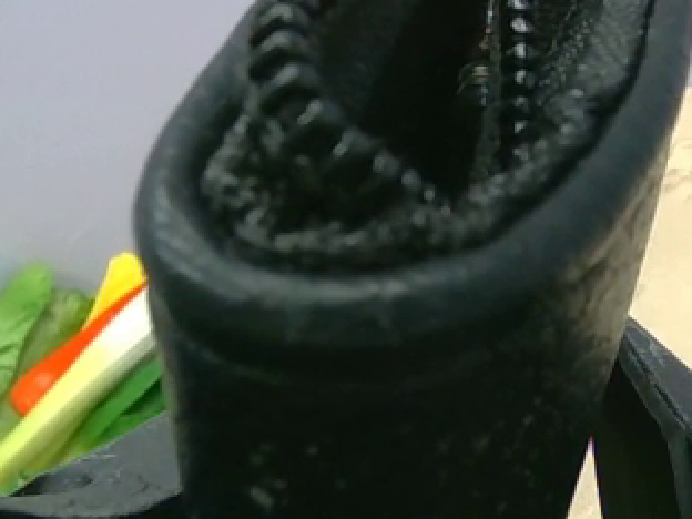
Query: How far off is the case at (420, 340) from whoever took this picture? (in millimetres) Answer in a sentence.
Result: The case at (420, 340) has a depth from the camera of 52 millimetres.
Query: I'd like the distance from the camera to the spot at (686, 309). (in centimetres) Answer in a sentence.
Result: The z-distance from the camera to the spot at (686, 309) is 62.1 centimetres.
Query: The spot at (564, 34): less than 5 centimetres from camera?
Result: no
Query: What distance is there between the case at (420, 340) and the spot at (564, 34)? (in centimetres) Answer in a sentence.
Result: Taking depth into account, the case at (420, 340) and the spot at (564, 34) are 3.8 centimetres apart.
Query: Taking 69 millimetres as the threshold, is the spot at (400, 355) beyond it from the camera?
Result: no
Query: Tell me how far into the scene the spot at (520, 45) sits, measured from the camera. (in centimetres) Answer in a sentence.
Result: From the lens, the spot at (520, 45) is about 7.6 centimetres away.
